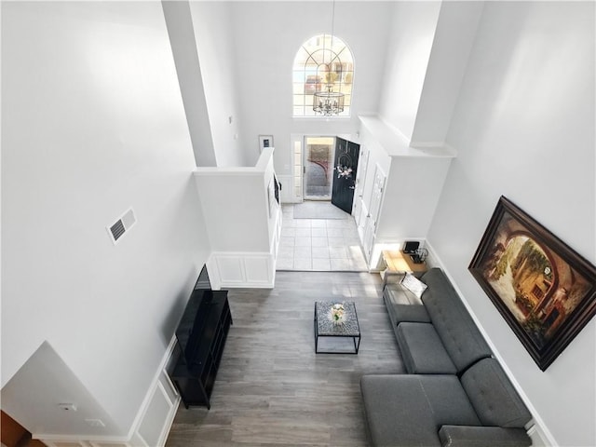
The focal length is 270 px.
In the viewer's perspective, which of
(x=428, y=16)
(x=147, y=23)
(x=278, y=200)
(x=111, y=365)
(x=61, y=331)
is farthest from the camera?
(x=278, y=200)

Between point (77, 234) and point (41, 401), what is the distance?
150cm

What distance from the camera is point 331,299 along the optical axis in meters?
5.11

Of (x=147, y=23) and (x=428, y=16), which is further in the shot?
(x=428, y=16)

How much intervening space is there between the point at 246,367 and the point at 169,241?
2.20m

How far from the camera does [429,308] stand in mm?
4266

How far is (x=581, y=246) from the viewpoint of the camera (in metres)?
2.29

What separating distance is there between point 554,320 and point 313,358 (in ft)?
9.70

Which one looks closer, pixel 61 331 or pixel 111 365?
pixel 61 331

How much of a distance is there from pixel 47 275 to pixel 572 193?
419 centimetres

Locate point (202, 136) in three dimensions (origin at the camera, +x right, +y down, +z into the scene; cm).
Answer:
(-170, -155, 478)

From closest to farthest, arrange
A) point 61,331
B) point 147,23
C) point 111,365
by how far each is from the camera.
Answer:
point 61,331 → point 111,365 → point 147,23

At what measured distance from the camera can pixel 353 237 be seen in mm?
6938

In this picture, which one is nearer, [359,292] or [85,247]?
[85,247]

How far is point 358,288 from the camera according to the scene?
5.38m

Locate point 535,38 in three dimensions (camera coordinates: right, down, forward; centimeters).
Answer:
(252, -195, 284)

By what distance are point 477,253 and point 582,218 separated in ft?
4.49

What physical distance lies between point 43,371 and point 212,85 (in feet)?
15.2

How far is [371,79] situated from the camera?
265 inches

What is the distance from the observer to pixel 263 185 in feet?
14.0

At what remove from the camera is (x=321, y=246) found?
6594 millimetres

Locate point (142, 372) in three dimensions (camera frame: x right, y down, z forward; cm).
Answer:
(-166, 159, 285)

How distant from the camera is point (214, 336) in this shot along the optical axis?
378 centimetres
